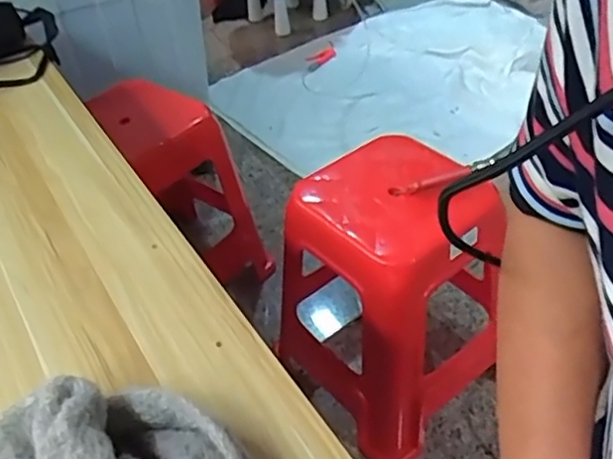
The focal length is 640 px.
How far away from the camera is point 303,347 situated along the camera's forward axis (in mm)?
1362

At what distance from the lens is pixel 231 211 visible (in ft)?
5.33

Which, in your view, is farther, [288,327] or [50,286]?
[288,327]

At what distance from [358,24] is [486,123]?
0.90 metres

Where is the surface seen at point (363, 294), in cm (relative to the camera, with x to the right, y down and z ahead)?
(9.7, 11.0, 108.5)

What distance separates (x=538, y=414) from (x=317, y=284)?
3.678ft

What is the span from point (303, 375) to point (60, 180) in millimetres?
751

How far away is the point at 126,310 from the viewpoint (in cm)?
69.5

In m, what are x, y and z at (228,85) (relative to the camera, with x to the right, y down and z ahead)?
(-0.292, -0.538, 2.408)

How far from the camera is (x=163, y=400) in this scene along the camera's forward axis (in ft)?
1.84

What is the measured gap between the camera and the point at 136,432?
0.55 metres

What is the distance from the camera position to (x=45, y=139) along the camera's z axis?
36.86 inches

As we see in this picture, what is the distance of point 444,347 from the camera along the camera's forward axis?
1.46m

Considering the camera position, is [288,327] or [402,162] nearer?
[402,162]

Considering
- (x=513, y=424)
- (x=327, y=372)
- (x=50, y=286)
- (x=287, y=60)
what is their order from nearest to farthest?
(x=513, y=424) → (x=50, y=286) → (x=327, y=372) → (x=287, y=60)

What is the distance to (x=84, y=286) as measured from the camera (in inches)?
28.34

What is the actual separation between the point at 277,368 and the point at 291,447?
9.1 cm

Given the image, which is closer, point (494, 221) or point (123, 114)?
point (494, 221)

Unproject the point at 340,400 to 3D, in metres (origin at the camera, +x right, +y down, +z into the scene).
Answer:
(0.072, 0.358, 1.341)

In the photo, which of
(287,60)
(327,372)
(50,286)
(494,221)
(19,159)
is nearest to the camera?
(50,286)

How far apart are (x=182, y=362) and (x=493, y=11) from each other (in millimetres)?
2456

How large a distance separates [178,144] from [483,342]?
28.97 inches

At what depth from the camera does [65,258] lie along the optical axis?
2.478ft
